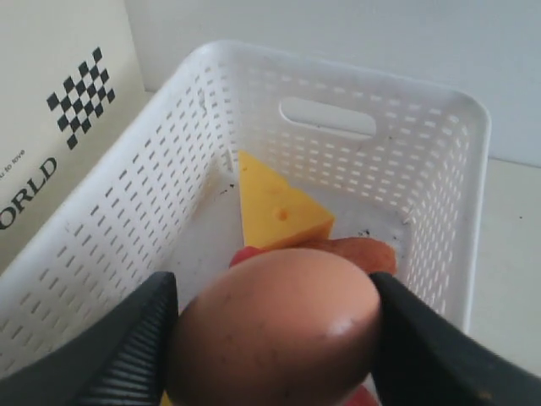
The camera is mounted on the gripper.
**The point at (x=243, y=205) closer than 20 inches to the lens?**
yep

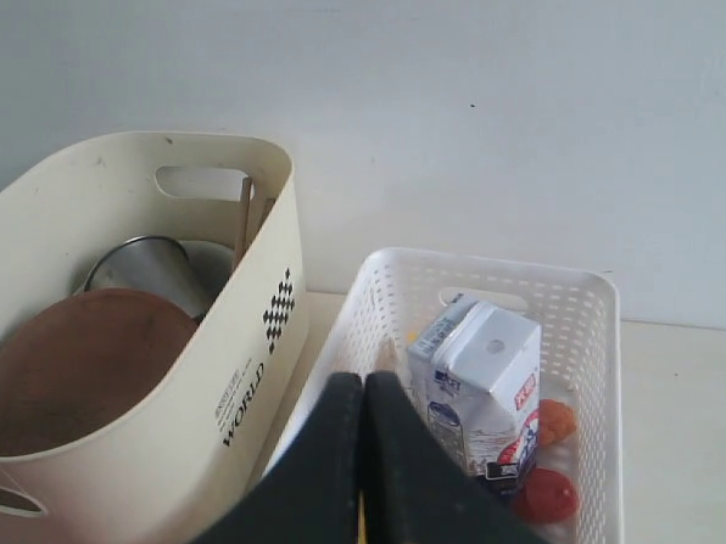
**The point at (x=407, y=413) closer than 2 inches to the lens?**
nope

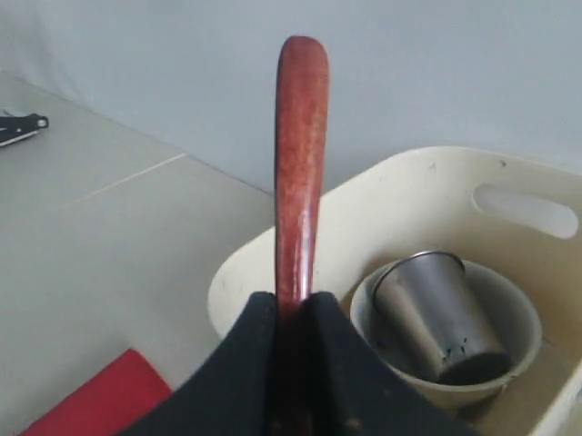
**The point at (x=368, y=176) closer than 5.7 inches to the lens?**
nope

